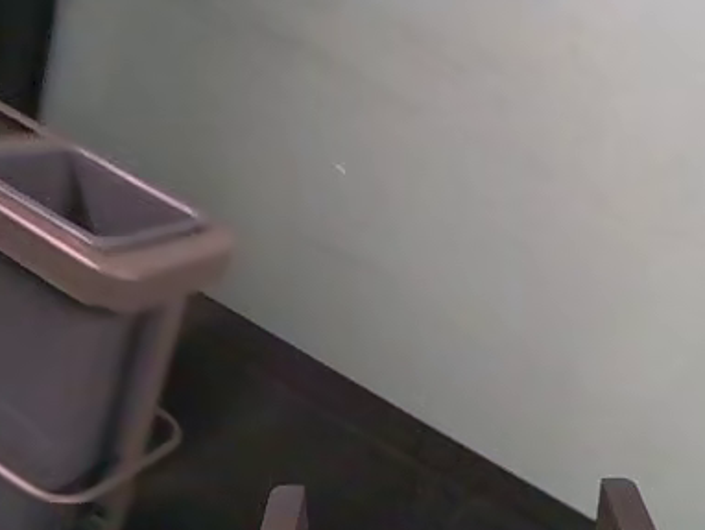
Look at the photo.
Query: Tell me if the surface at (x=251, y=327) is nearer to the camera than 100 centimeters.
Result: Yes
